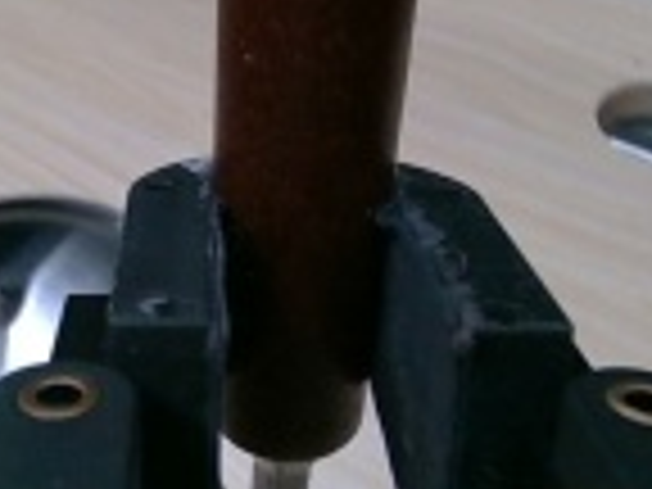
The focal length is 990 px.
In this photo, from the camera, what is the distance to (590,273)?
35.0 cm

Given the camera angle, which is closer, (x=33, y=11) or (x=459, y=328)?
(x=459, y=328)

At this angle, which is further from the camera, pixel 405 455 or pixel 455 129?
pixel 455 129

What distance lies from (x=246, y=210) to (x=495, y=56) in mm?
357

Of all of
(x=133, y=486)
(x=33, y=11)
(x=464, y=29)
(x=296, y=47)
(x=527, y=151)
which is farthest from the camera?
(x=33, y=11)

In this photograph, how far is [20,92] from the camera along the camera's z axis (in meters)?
0.434

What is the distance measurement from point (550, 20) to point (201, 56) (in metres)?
0.156

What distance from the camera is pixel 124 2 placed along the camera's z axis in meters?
0.478

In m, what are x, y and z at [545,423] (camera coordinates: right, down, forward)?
(0.016, 0.013, 0.077)

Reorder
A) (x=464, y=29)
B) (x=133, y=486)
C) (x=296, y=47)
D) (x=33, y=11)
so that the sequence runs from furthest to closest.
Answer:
(x=33, y=11) > (x=464, y=29) > (x=296, y=47) > (x=133, y=486)

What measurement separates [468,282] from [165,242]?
26mm

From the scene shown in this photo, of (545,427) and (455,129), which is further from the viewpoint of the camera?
(455,129)

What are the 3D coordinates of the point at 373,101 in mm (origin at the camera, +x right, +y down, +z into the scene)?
(4, -13, 87)

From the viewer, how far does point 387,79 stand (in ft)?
0.284

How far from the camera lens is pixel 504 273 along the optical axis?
0.081m

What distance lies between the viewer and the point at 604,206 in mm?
370

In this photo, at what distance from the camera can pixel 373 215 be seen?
0.306 feet

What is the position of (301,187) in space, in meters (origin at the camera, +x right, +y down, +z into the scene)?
(-0.002, -0.005, 0.089)

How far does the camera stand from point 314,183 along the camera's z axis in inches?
3.48

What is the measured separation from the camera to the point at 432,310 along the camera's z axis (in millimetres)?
80

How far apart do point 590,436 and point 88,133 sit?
36.8cm

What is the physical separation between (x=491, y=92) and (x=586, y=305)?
11.3cm
